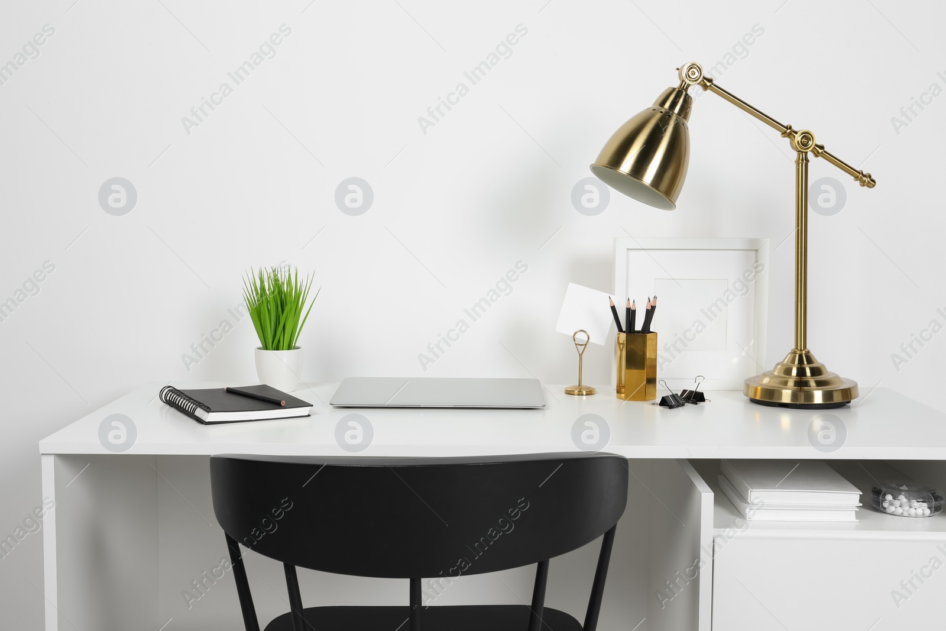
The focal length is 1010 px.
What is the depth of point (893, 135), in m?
1.73
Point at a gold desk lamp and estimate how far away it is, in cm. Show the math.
Pixel: (660, 184)
Edge pixels: (657, 99), (841, 406)
Apparent span = √((841 - 657)² + (406 - 99)²) = 358 px
Actual span ≈ 53.1 cm
Depth = focal length · actual span / apparent span = 1010 · 53.1 / 358 = 149.8 cm
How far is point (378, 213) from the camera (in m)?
1.75
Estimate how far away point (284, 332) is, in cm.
163.3
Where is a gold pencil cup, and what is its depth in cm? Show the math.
Pixel: (637, 366)
Edge pixels: (637, 333), (637, 400)
Apparent span = 400 - 333 = 67 px
Actual span ≈ 10.3 cm
Depth = focal length · actual span / apparent span = 1010 · 10.3 / 67 = 155.3 cm
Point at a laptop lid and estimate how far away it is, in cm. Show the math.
Pixel: (437, 392)
Edge pixels: (335, 392), (543, 395)
Apparent span = √((543 - 335)² + (395 - 392)²) = 208 px
Actual span ≈ 32.4 cm
Depth = focal length · actual span / apparent span = 1010 · 32.4 / 208 = 157.3 cm
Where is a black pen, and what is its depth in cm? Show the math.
Pixel: (255, 395)
Edge pixels: (223, 389), (285, 403)
Apparent span = √((285 - 223)² + (403 - 389)²) = 64 px
Actual span ≈ 9.2 cm
Depth = focal length · actual span / apparent span = 1010 · 9.2 / 64 = 145.2 cm
